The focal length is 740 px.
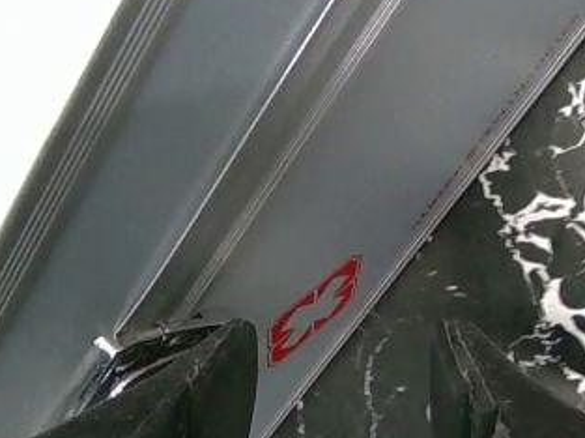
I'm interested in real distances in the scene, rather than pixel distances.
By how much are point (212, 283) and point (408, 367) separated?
0.10m

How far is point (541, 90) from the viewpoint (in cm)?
21.0

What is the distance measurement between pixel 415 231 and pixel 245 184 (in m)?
0.09

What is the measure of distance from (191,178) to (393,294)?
0.380 ft

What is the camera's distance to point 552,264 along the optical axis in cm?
21.1

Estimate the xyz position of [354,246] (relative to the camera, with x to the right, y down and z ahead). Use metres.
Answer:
(0.017, 0.007, 0.201)

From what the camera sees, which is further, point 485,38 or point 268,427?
point 268,427

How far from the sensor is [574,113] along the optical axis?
0.21 meters

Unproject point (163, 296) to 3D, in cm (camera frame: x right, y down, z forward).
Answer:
(-2.6, 1.6, 15.7)

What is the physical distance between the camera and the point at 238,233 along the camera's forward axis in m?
0.16

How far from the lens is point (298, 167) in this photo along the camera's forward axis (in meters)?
0.16

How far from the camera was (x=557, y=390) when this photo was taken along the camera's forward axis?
211 mm

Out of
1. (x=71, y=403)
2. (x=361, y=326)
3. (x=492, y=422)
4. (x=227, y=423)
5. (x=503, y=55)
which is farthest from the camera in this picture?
(x=361, y=326)

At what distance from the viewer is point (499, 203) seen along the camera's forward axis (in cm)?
21.9

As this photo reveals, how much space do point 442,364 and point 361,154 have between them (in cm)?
5.9

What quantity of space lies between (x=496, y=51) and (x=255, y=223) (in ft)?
0.25

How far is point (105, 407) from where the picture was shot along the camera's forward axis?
9.9 centimetres

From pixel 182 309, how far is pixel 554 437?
0.327 ft

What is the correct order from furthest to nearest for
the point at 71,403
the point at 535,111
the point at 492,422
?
1. the point at 535,111
2. the point at 71,403
3. the point at 492,422

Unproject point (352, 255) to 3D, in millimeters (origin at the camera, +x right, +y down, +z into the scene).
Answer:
(17, 10, 204)

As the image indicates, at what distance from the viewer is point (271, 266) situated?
179mm

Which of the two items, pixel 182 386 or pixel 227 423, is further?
pixel 227 423
